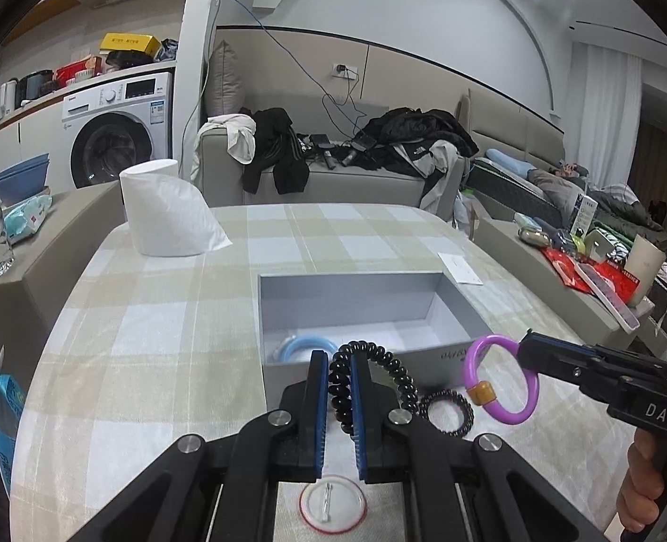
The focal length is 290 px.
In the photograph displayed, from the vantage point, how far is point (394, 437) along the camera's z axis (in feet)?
0.229

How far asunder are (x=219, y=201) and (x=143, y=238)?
2.882ft

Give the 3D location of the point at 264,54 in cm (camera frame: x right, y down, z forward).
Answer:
(-42.0, -134.5, 139.5)

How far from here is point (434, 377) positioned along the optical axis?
0.211 metres

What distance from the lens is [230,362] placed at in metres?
0.232

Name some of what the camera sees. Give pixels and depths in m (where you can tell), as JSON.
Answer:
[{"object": "gold bead", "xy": [481, 393], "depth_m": 0.121}, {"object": "checked tablecloth", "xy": [147, 346], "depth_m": 0.226}, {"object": "black spiral-coil hair tie", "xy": [374, 370]}, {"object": "white paper roll", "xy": [166, 214], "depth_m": 0.338}, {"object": "open grey cardboard box", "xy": [350, 299], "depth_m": 0.272}]

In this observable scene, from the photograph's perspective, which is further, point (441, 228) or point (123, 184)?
point (441, 228)

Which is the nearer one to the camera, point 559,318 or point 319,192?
point 559,318

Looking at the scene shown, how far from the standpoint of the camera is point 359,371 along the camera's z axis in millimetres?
104

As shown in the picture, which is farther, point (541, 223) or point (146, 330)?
point (541, 223)

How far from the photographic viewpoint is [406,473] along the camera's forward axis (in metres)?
0.058

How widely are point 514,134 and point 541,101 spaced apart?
78.0 cm

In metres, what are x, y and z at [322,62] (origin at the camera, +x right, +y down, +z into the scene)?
(-0.073, -1.356, 1.538)

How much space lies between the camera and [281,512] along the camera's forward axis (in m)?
0.132

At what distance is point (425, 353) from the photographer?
0.188m

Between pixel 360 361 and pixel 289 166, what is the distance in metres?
1.210

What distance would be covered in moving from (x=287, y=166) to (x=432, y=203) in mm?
774

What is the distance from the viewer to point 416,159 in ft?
4.619
